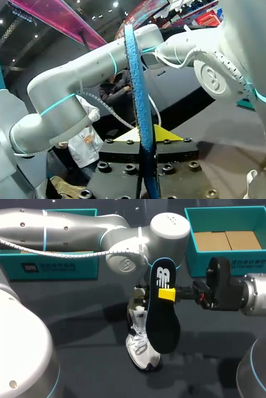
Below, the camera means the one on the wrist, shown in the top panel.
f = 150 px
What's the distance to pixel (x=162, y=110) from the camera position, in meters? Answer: 2.704 m
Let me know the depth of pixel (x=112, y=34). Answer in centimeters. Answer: 637.4 cm
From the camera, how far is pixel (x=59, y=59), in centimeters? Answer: 567.9 cm
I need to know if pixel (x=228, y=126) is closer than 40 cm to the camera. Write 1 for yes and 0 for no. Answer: 0
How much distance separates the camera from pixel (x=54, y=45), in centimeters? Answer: 563.9 cm
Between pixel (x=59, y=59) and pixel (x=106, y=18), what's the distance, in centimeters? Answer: 278.4 cm
